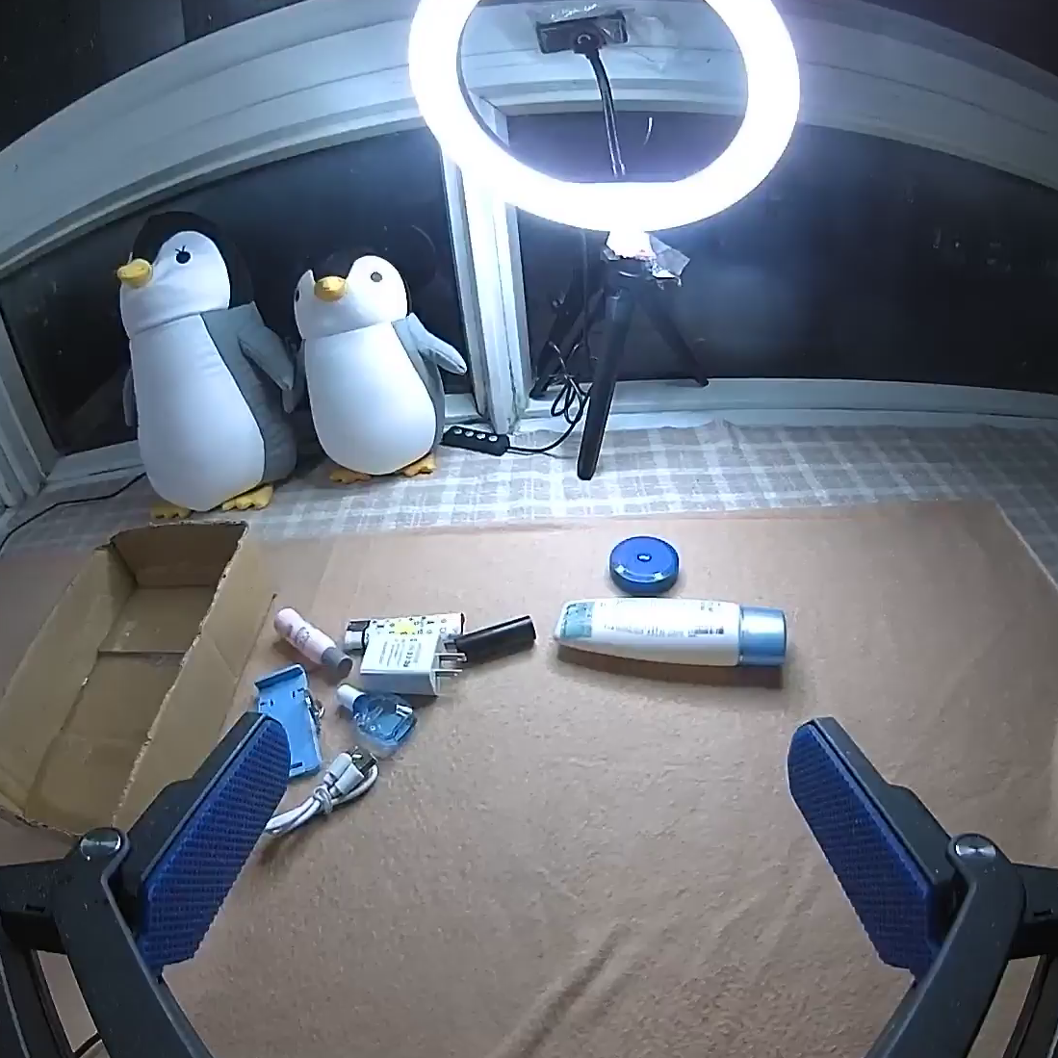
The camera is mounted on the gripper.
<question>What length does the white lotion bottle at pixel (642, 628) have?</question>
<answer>Roughly 14.1 centimetres</answer>
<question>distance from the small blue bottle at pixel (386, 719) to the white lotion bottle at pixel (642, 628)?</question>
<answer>Roughly 16.3 centimetres</answer>
